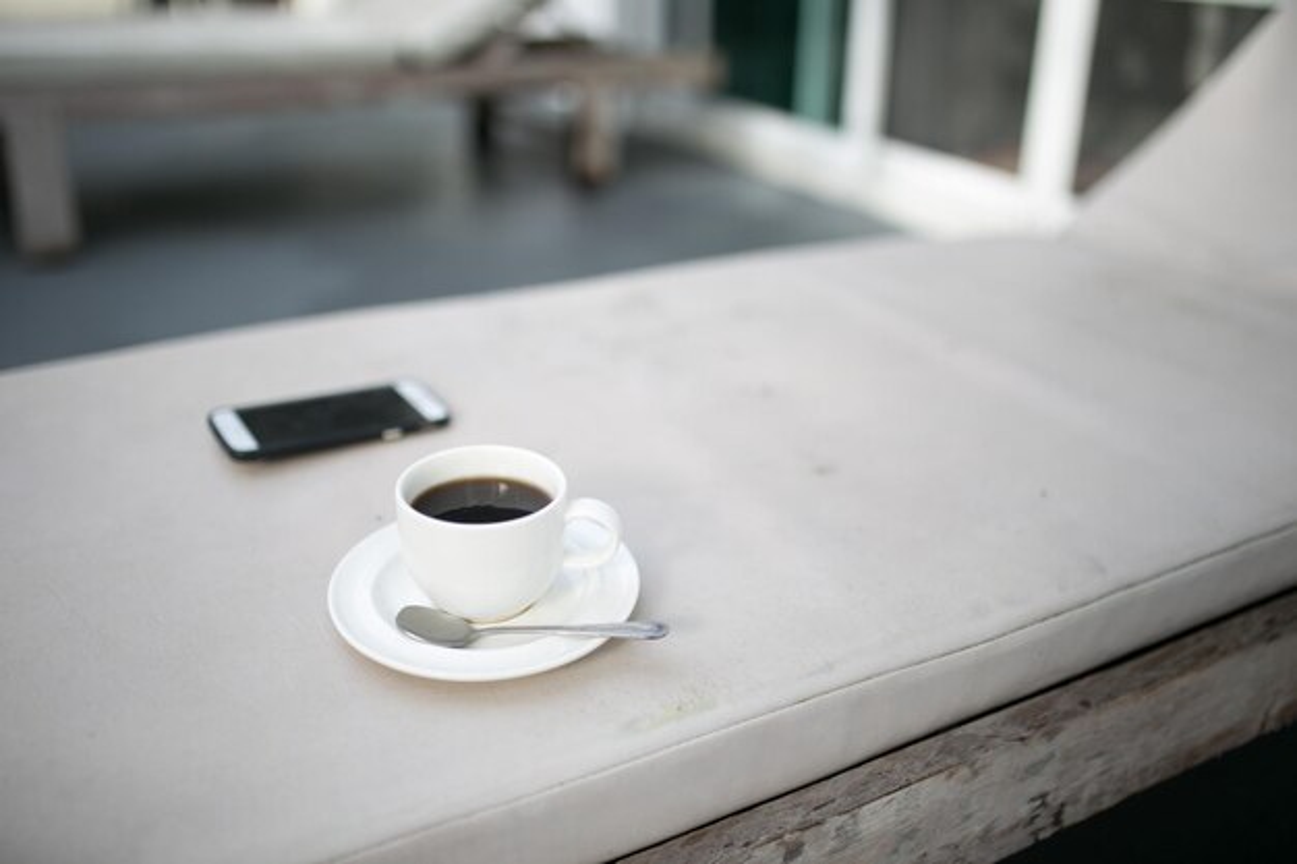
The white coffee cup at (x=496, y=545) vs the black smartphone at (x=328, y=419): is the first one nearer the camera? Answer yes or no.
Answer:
Yes
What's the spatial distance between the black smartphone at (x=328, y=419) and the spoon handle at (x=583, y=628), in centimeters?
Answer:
31.0 cm
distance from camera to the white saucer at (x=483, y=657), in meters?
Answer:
0.855 m
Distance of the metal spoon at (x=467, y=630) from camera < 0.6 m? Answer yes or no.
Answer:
No
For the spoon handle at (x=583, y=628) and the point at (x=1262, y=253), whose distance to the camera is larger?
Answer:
The point at (x=1262, y=253)
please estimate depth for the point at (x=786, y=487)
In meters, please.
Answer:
1.051 m
